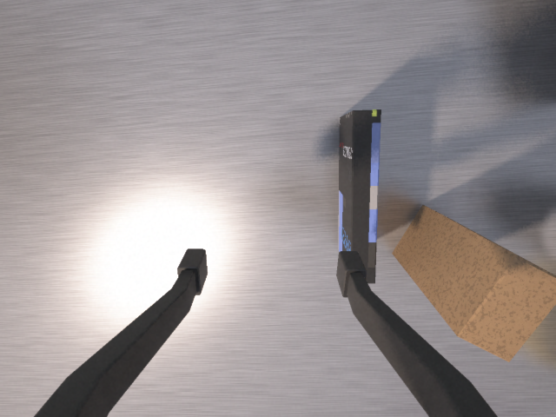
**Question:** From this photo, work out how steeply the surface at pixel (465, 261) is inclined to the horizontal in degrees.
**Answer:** Approx. 90°.

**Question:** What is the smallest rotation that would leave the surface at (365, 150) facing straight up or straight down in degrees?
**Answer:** Approx. 0°.

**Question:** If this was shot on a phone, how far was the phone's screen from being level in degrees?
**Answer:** Approx. 13°.

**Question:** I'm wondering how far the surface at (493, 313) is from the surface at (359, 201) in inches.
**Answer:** Approx. 3.2 in.

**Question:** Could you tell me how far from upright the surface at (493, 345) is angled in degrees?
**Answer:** Approx. 90°.

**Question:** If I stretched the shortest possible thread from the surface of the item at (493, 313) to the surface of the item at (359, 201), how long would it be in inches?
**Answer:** Approx. 1.0 in.

